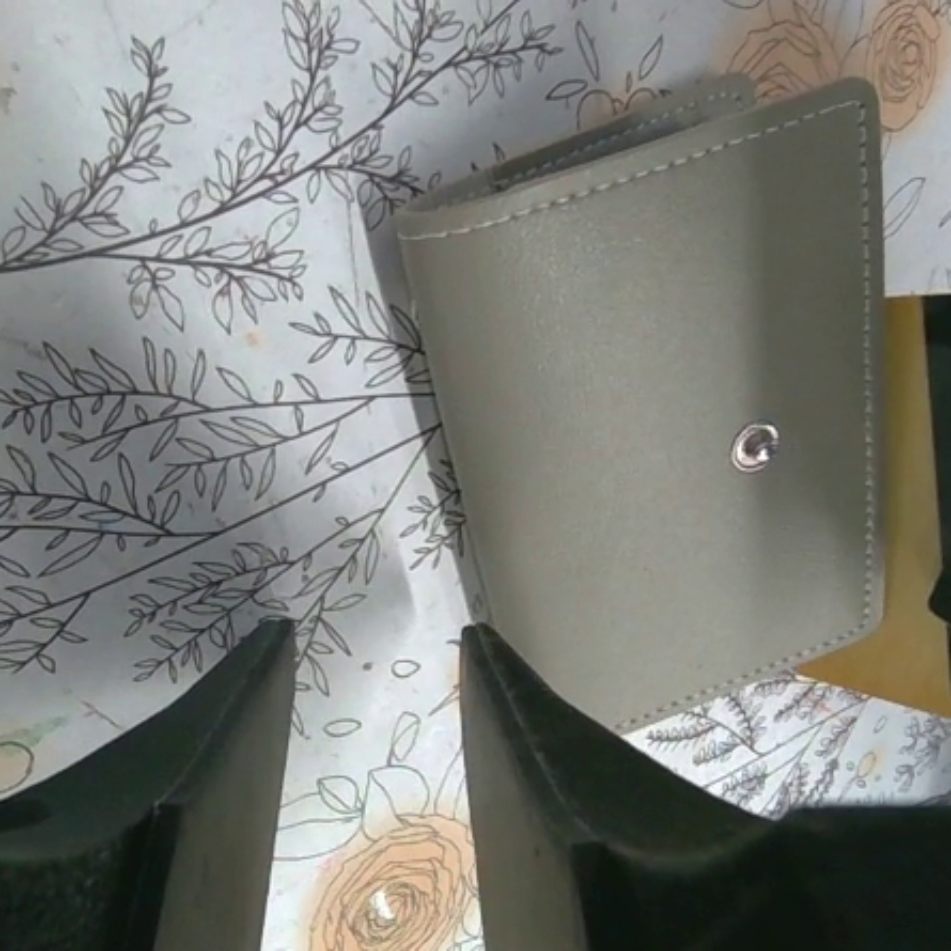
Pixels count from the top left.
The side-to-side move that centers the gripper on the metal snap at pixel column 757, row 447 is 2.5 inches to the right.
The along-axis distance from the fingertips to the metal snap at pixel column 757, row 447 works out to 1.0 inches.
